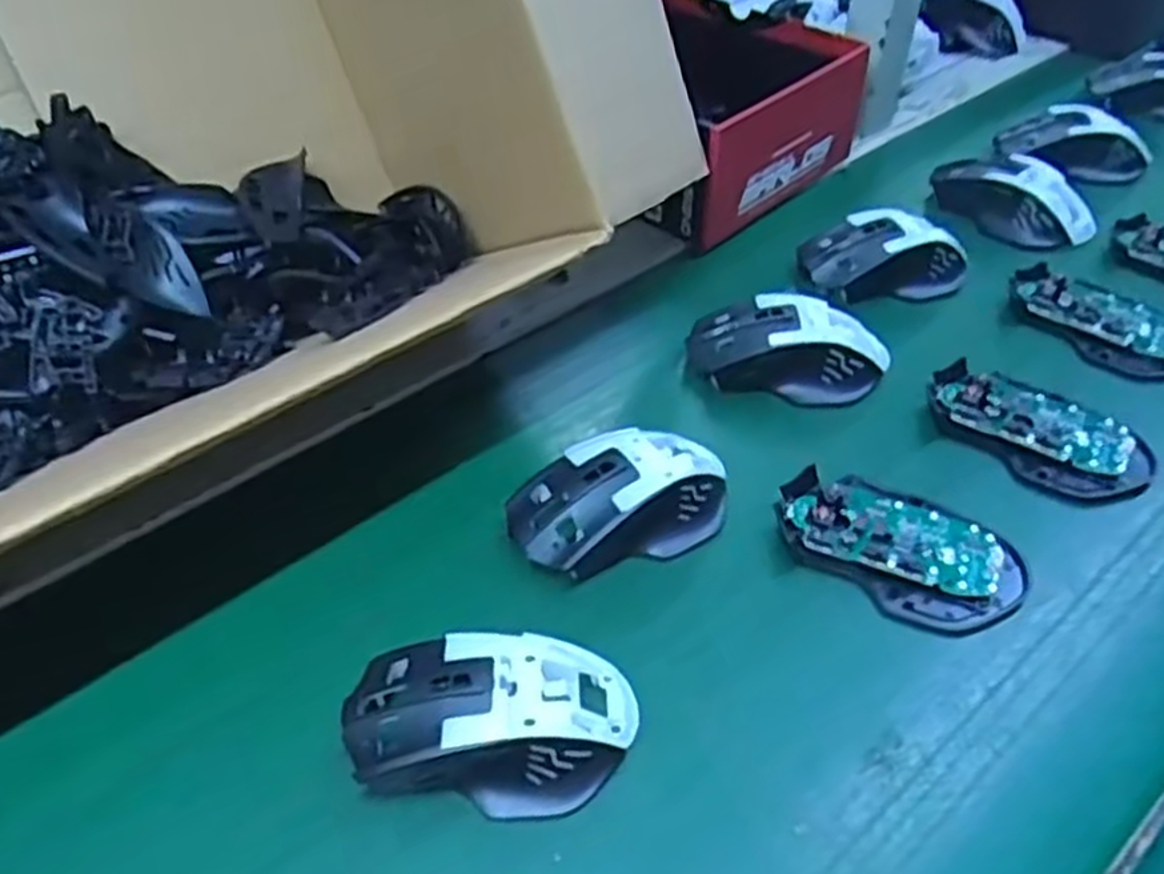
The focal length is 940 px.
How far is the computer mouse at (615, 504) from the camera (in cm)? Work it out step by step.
Opposite edges: (506, 529), (726, 472)
True span ≈ 11.2 cm
Span in the image = √((726 − 506)² + (529 − 472)²) = 227 px
Distance = focal length × true span / span in the image = 940 × 11.2 / 227 = 46.4 cm
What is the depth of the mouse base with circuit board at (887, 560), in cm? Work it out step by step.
Opposite edges: (776, 502), (1021, 605)
True span ≈ 12.9 cm
Span in the image = √((1021 − 776)² + (605 − 502)²) = 266 px
Distance = focal length × true span / span in the image = 940 × 12.9 / 266 = 45.6 cm
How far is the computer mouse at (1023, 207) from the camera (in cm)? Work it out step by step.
Opposite edges: (941, 165), (1090, 240)
True span ≈ 11.8 cm
Span in the image = √((1090 − 941)² + (240 − 165)²) = 167 px
Distance = focal length × true span / span in the image = 940 × 11.8 / 167 = 66.4 cm
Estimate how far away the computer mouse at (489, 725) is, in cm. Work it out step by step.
Opposite edges: (340, 725), (639, 725)
True span ≈ 12.0 cm
Span in the image = 639 − 340 = 299 px
Distance = focal length × true span / span in the image = 940 × 12.0 / 299 = 37.7 cm
